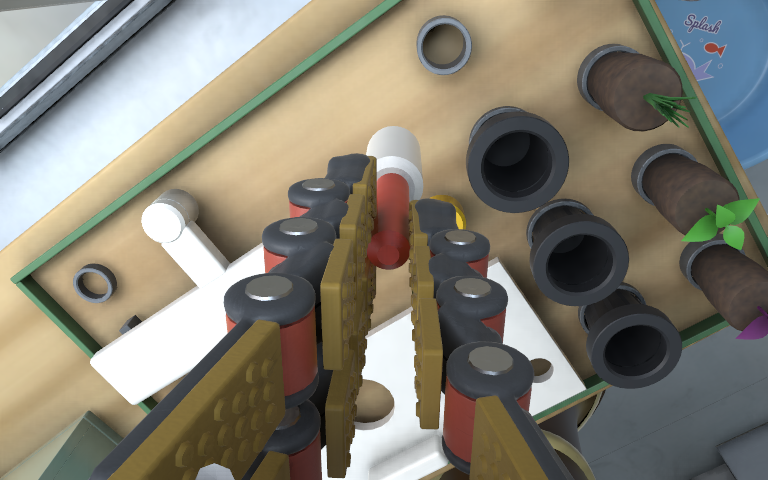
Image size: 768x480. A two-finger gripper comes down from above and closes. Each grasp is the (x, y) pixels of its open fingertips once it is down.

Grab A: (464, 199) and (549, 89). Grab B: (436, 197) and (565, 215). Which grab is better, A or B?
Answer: A

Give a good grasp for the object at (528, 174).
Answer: [[450, 181], [570, 115]]

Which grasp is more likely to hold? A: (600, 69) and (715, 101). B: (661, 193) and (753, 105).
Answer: A

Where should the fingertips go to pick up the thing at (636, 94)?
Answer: [[607, 139], [703, 49]]

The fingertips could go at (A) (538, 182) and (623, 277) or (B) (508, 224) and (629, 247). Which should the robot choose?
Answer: B

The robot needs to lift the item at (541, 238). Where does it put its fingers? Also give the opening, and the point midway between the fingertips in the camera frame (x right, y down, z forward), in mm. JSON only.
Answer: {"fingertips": [[493, 233], [637, 260]], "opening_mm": 88, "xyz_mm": [108, 4, 372]}

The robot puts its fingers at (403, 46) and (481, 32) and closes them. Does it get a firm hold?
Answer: Yes

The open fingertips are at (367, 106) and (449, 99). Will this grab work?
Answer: No

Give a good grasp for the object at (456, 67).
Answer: [[401, 64], [485, 22]]

